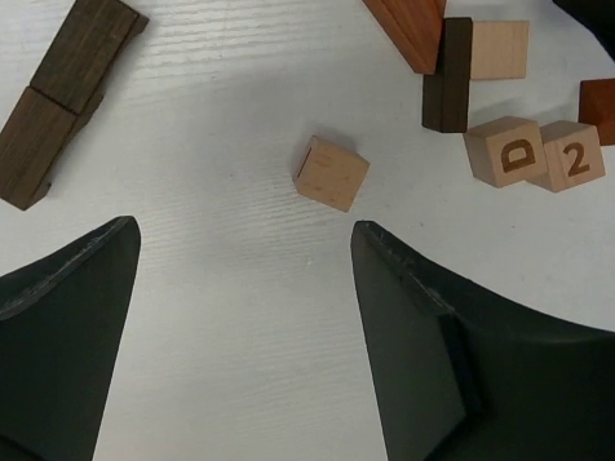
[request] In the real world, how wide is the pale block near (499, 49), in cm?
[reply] 2.8
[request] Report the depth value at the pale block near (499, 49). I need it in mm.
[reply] 256
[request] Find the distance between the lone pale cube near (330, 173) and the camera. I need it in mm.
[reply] 264
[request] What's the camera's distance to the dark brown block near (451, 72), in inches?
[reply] 10.1
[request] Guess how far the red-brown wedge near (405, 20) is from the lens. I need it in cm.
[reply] 25.0
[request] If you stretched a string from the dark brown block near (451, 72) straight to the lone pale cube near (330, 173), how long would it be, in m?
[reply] 0.081
